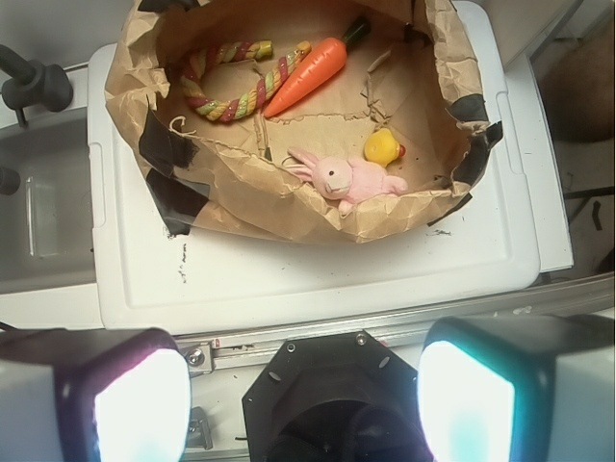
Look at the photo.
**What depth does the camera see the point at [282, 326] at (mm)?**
286 millimetres

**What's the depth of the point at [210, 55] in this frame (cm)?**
29.5 centimetres

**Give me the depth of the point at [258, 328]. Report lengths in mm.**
285 millimetres

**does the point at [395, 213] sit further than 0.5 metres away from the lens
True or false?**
false

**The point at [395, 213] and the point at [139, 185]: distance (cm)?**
23.0 centimetres

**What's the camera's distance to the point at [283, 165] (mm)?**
299 millimetres

